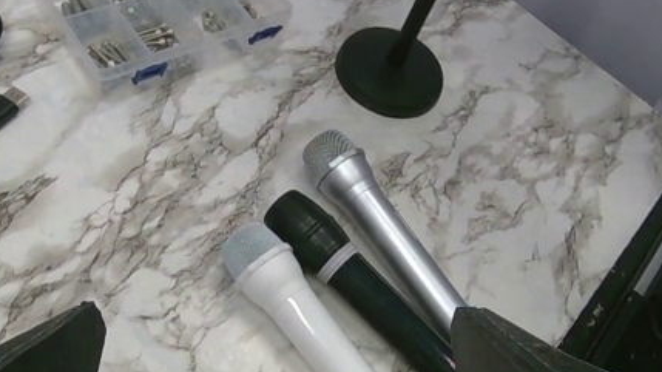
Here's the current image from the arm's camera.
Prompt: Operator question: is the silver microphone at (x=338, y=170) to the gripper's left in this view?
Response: No

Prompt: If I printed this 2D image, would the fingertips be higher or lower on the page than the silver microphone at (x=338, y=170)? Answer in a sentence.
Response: In the 2D image, the fingertips appear lower than the silver microphone at (x=338, y=170).

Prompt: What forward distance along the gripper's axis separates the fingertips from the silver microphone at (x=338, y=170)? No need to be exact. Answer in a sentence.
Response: In the gripper's forward direction, the gap from the tips to the silver microphone at (x=338, y=170) measures 277 millimetres.

